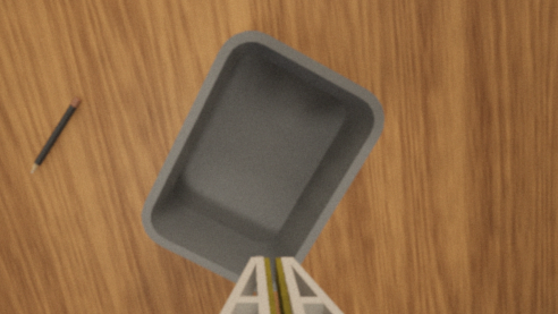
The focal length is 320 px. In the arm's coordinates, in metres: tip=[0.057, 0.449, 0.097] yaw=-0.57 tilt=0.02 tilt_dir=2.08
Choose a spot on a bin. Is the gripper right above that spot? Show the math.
Bin: pixel (261, 158)
Going straight down, the gripper lands at: (261, 165)
Offset right in the image ≈ 0.000 m
Offset up in the image ≈ 0.007 m
Image right, in the arm's axes = (cos(yaw), sin(yaw)) = (cos(-0.57), sin(-0.57)) = (0.842, -0.540)
Image up, in the arm's axes = (-sin(yaw), cos(yaw)) = (0.540, 0.842)
Move = offset right × image right + offset up × image up = 0.000 × (0.842, -0.540) + 0.007 × (0.540, 0.842) = (0.004, 0.006) m
New position = tip + move = (0.057, 0.449) + (0.004, 0.006) = (0.061, 0.455) m
Length of the move = √(0.004² + 0.006²) = 0.007 m
Lined up (within 0.02 m)? 0.007 < 0.02, so yes
